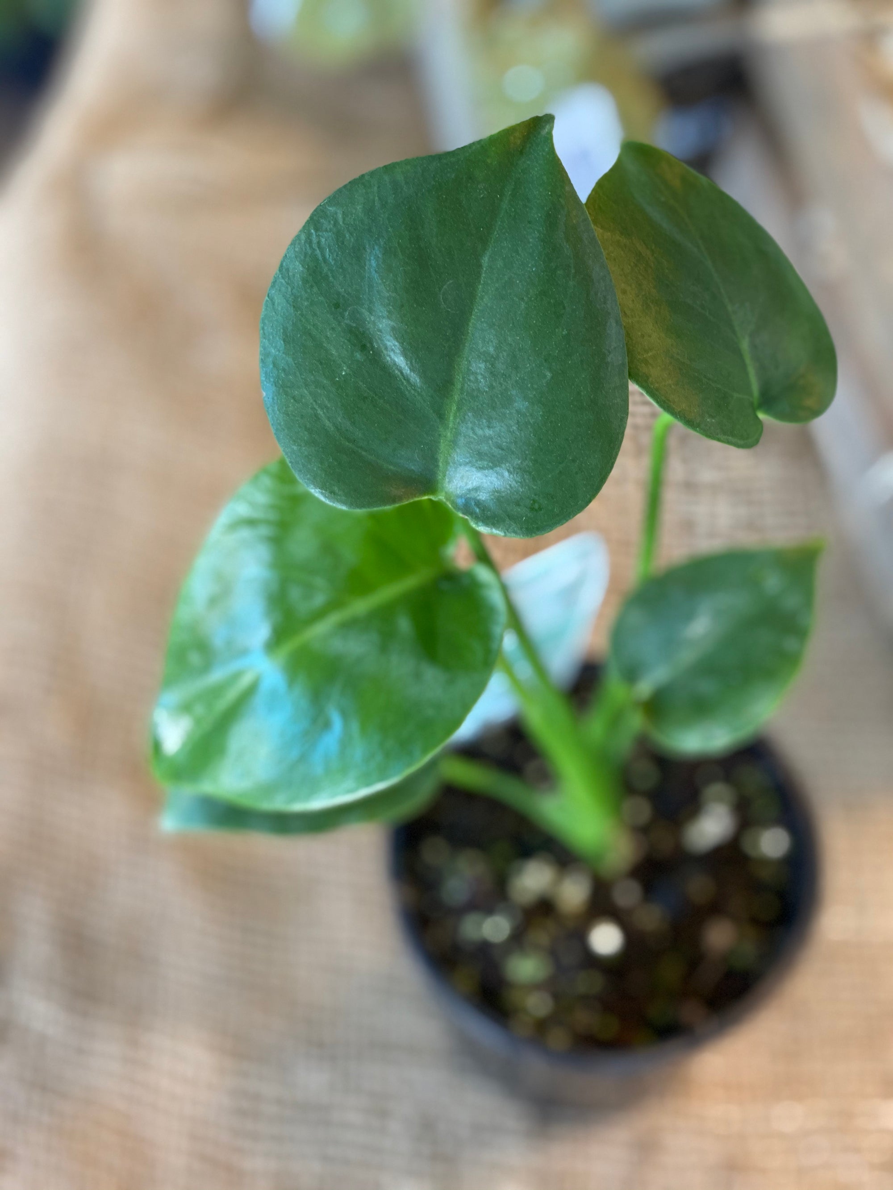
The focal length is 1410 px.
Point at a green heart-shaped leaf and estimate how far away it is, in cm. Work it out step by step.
Pixel: (450, 338)
Edge pixels: (447, 502), (457, 149)
Span in the image = sqrt((457 - 447)**2 + (502 - 149)**2) = 353 px
Physical span ~ 6.2 cm
Depth = focal length * physical span / span in the image = 1410 * 6.2 / 353 = 24.8 cm
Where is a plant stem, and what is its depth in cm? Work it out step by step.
Pixel: (560, 739)
Edge pixels: (467, 523), (605, 853)
Span in the image = sqrt((605 - 467)**2 + (853 - 523)**2) = 358 px
Physical span ~ 9.7 cm
Depth = focal length * physical span / span in the image = 1410 * 9.7 / 358 = 38.2 cm
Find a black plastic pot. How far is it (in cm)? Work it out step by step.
Pixel: (605, 1062)
Edge pixels: (484, 1062), (816, 887)
Span in the image = sqrt((816 - 484)**2 + (1062 - 887)**2) = 375 px
Physical span ~ 10.8 cm
Depth = focal length * physical span / span in the image = 1410 * 10.8 / 375 = 40.6 cm
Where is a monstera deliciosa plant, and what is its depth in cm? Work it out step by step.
Pixel: (468, 444)
Edge pixels: (277, 831), (682, 170)
Span in the image = sqrt((682 - 277)**2 + (831 - 170)**2) = 775 px
Physical span ~ 15.2 cm
Depth = focal length * physical span / span in the image = 1410 * 15.2 / 775 = 27.7 cm
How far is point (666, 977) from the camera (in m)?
0.419
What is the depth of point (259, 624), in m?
0.304
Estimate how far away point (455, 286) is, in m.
0.246
